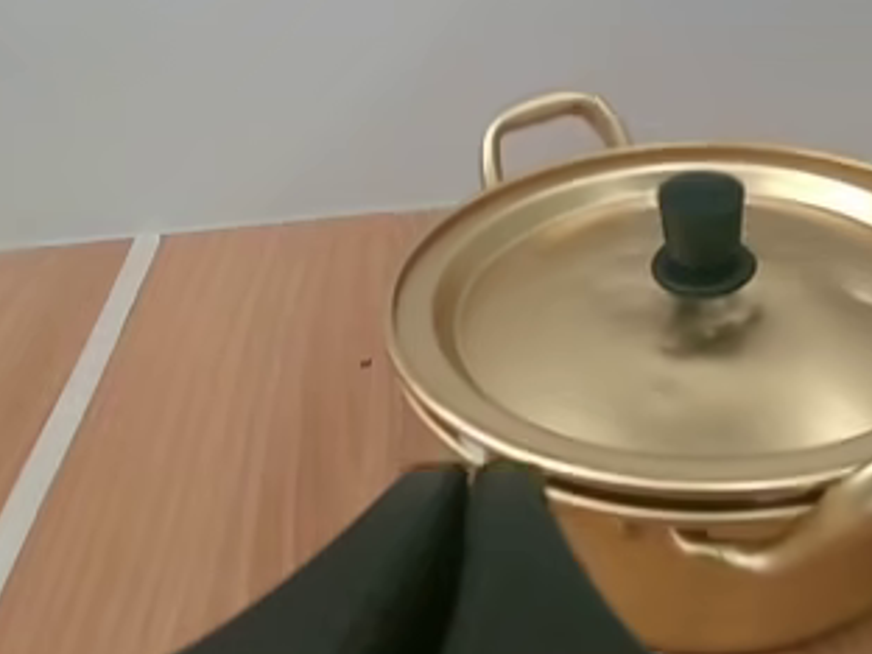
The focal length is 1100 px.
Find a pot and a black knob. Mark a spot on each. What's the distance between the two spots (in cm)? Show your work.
Pot: at (750, 353), depth: about 26.5 cm
Black knob: at (700, 261), depth: about 28.2 cm
Offset across the image: about 2.4 cm
Depth offset = 28.2 - 26.5 = 1.7 cm
Straight-line distance = sqrt(offset across the image^2 + depth offset^2) = sqrt(2.4^2 + 1.7^2) = 2.9 cm
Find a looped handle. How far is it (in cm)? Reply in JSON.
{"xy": [538, 110], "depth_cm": 36.7}
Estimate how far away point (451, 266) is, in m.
0.31
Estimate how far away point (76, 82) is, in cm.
45.6
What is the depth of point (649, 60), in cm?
47.9
